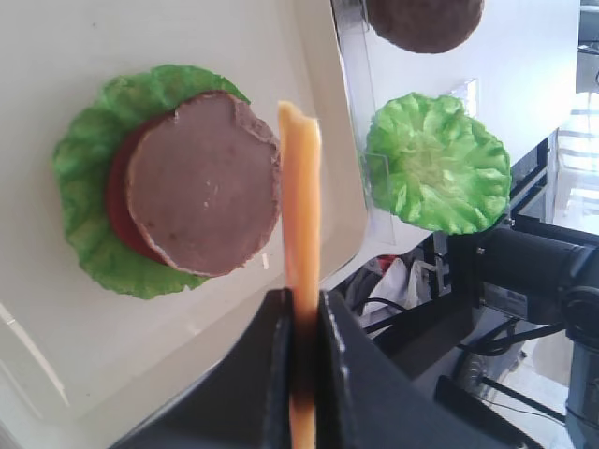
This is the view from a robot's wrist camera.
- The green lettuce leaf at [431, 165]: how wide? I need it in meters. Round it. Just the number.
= 0.10
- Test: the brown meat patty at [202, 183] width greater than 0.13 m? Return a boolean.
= False
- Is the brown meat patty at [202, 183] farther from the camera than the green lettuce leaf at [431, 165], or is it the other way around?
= green lettuce leaf
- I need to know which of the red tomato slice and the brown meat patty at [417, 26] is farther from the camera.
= brown meat patty
